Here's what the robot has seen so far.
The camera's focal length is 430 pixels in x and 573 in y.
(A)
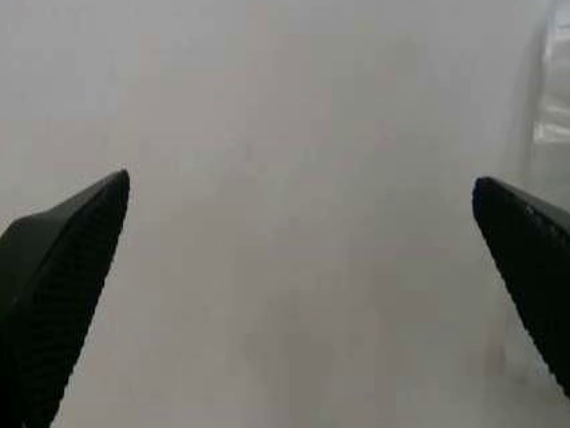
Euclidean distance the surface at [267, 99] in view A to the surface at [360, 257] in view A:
178 mm
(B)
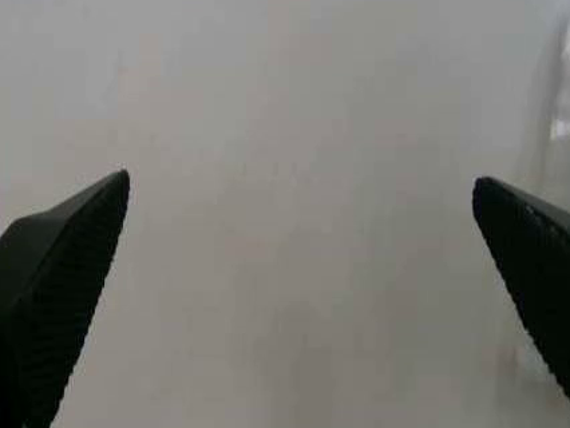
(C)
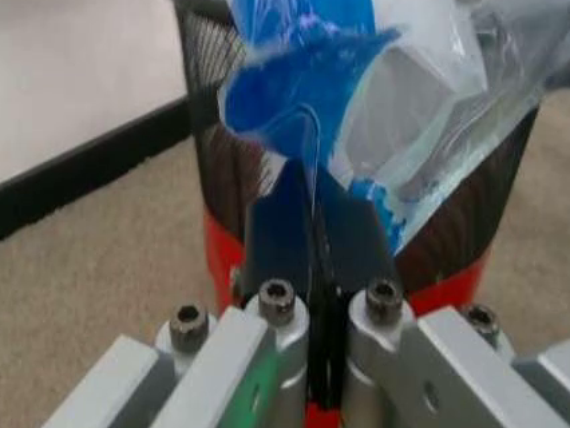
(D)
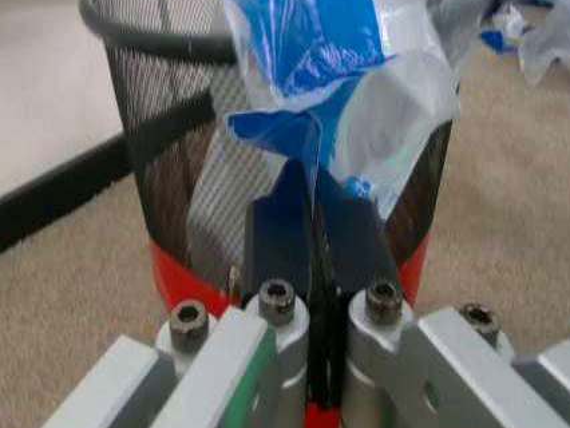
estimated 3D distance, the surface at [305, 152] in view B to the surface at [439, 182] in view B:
149 mm
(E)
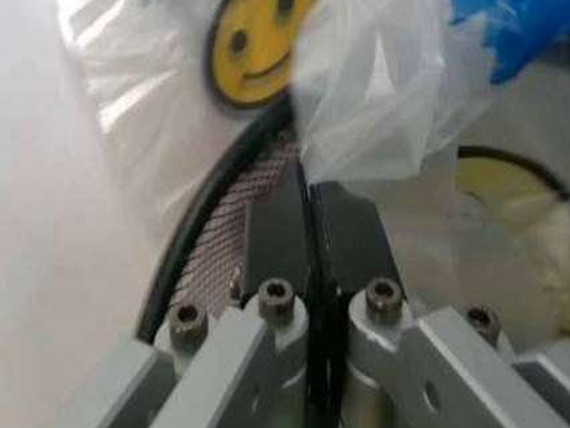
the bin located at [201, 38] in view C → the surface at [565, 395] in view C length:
171 mm
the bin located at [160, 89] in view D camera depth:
196 mm
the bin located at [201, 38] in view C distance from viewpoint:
197 mm
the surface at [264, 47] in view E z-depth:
397 mm
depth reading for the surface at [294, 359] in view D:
89 mm
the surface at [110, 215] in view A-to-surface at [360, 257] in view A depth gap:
413 mm
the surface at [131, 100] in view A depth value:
491 mm
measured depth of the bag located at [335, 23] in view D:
106 mm
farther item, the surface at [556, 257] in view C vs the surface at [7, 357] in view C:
The surface at [556, 257] in view C
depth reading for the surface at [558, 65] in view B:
434 mm
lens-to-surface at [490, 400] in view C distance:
66 mm
